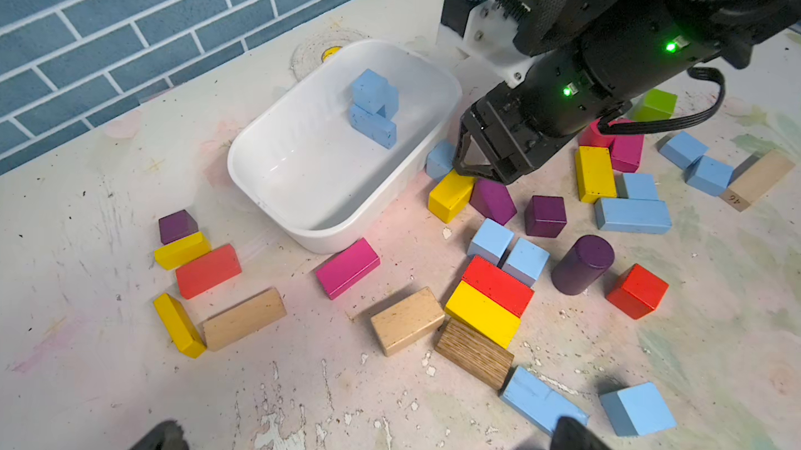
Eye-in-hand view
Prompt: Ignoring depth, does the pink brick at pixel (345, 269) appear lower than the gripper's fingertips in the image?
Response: no

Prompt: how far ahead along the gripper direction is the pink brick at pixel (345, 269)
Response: approximately 9.4 inches

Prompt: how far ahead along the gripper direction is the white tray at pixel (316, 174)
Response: approximately 13.4 inches

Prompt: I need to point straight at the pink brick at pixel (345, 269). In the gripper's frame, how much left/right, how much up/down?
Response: 0.7 inches to the left, 4.9 inches down

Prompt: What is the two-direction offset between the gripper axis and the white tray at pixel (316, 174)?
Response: 2.2 inches to the left, 2.9 inches down

